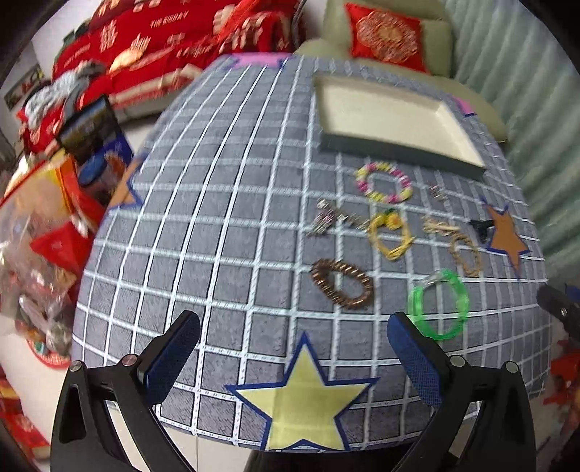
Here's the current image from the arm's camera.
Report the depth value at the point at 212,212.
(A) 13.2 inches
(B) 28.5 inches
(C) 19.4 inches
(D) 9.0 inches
D
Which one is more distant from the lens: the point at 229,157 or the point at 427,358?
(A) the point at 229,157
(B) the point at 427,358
A
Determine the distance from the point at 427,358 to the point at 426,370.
0.2 inches
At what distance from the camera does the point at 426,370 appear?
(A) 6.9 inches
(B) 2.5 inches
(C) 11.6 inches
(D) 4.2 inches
B
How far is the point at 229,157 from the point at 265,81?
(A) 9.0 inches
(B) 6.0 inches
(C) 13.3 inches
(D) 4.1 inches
A
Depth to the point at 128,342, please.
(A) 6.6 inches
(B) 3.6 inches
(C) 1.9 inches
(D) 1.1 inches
A
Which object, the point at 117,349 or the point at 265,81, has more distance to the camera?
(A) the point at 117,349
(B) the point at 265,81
B
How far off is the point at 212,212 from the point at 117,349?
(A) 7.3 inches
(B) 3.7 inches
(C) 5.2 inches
A
